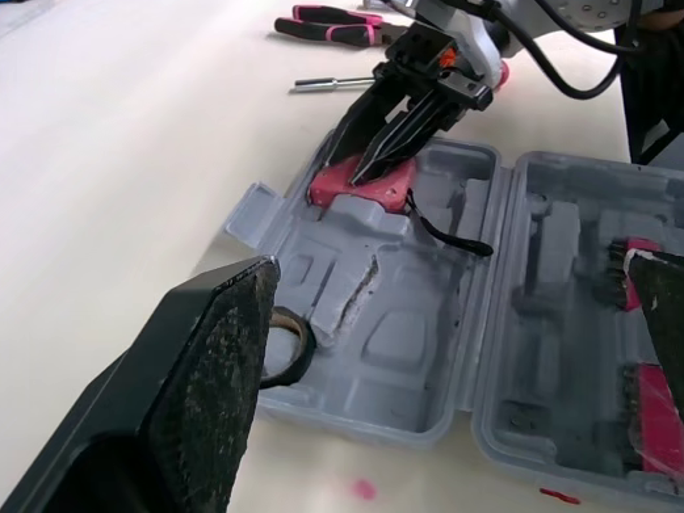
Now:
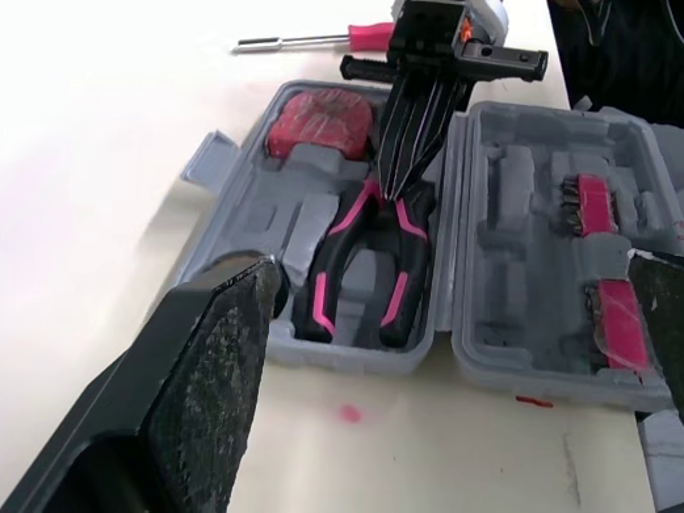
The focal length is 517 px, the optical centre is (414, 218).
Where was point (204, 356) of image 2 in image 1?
on the gripper
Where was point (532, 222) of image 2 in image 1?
[573, 287]
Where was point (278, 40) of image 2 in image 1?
[333, 80]
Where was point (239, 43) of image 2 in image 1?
[296, 84]
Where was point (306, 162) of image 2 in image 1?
[346, 213]
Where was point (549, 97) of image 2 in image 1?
[607, 143]
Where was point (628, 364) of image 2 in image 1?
[664, 468]
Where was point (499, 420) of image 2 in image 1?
out of view
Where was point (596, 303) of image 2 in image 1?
[634, 392]
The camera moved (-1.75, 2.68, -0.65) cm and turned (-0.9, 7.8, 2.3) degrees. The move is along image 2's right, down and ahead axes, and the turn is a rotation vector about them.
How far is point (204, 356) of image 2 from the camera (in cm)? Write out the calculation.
Same point in image 1: it moves with the camera, so can't triangulate
Estimated depth: about 6.5 cm
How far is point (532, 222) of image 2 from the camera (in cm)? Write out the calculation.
Same point in image 1: (573, 287)
Lens distortion: small
Corrected for the turn = (573, 287) rotated by (0.9, -7.8, -2.3) degrees = (501, 272)
Parallax in y = 272 - 222 = 50 px
Pixels from centre = 272 - 218 = 54 px
Depth = (focal length * move down - pixels from centre * move ahead) / parallax = (517 * 2.68 - 54 * (-0.65)) / 50 = (1385.56 - (-35.1)) / 50 = 1420.66 / 50 = 28.4 cm
